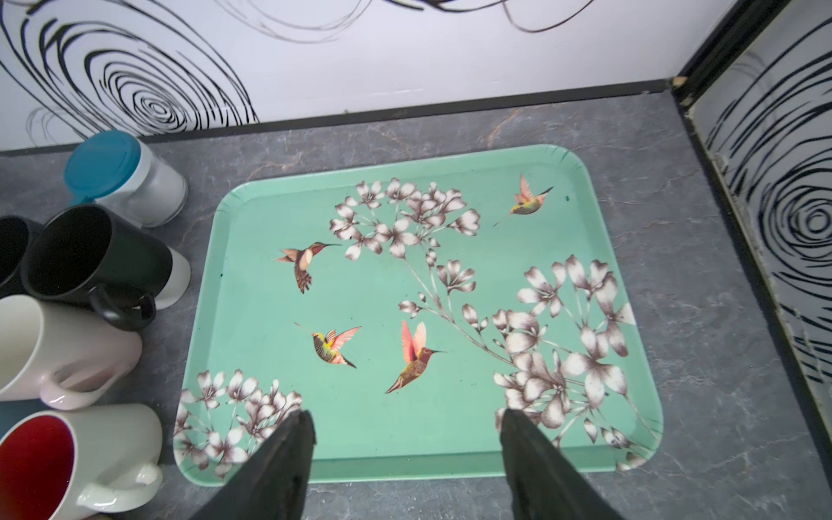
Quick one: depth of the red-lined mug near 79,468 in metres?
Answer: around 0.222 m
In image terms, is the red-lined mug near 79,468 left of the end effector?
Answer: yes
How far ahead of your fingertips is the handle near 128,320, counting only the way the gripper faces in metres?
Answer: around 0.156 m
Left or right of the claw is the handle near 128,320?
Answer: left
